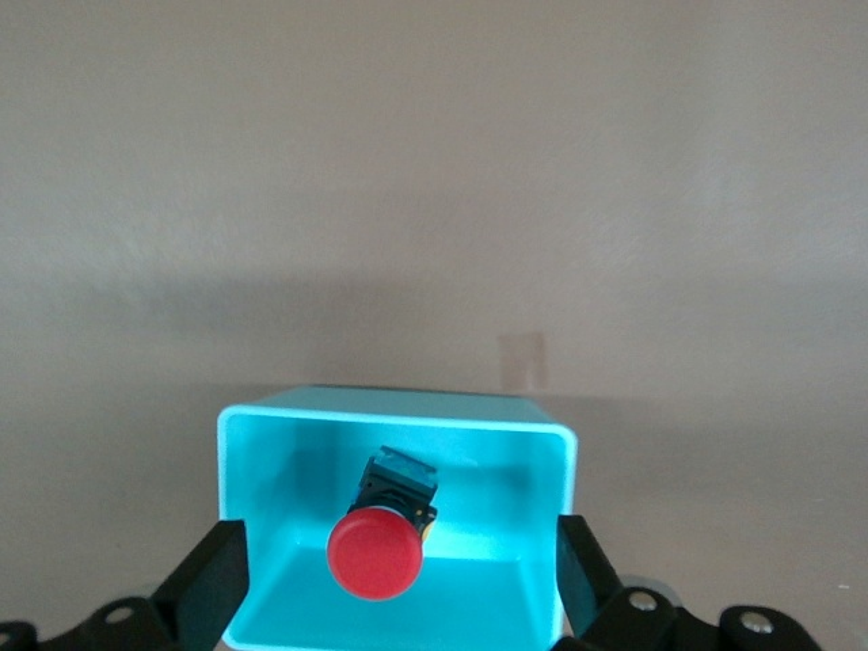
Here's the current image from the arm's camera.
how far should the hand go to the side and up or down to be in front of the cyan box seen at (393, 406)
[A] left: 1 centimeter; down: 2 centimeters
[B] left: 1 centimeter; up: 2 centimeters
B
Suppose you drive the end effector forward by 3.4 centimeters. Would you still come up short of the cyan box seen at (393, 406)?
[A] No
[B] Yes
B
For this frame, decide whether the end effector is aligned with the red button seen at (373, 554) to within 2 centimeters.
[A] No
[B] Yes
A
From the tips of the fingers, how far forward along the approach axis is the red button seen at (373, 554)?
[A] 2 centimeters
[B] 1 centimeter
[C] 5 centimeters
C
